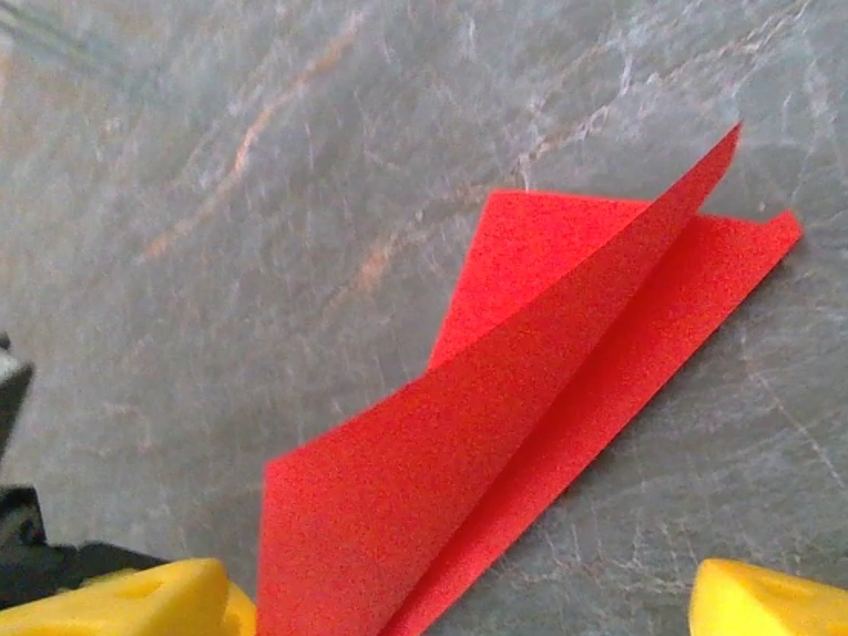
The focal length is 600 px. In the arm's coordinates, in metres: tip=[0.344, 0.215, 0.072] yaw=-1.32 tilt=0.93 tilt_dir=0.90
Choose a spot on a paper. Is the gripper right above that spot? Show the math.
Paper: pixel (586, 298)
Where the gripper would land: (614, 563)
Gap right in the picture ~ 0.009 m (measured parallel to the ground, though from here the point appears left of the landing spot)
Gap up in the picture ~ 0.055 m
Picture right, in the arm's axes = (cos(yaw), sin(yaw)) = (cos(-1.32), sin(-1.32)) = (0.248, -0.969)
Picture up, in the arm's axes = (-sin(yaw), cos(yaw)) = (0.969, 0.248)
Move = gap right * picture right + gap up * picture up = 0.009 * (0.248, -0.969) + 0.055 * (0.969, 0.248) = (0.056, 0.005) m
New position = tip + move = (0.344, 0.215) + (0.056, 0.005) = (0.400, 0.220) m
Distance to move = sqrt(0.056**2 + 0.005**2) = 0.056 m
Lined up (within 0.02 m)? 0.056 >= 0.02, so no
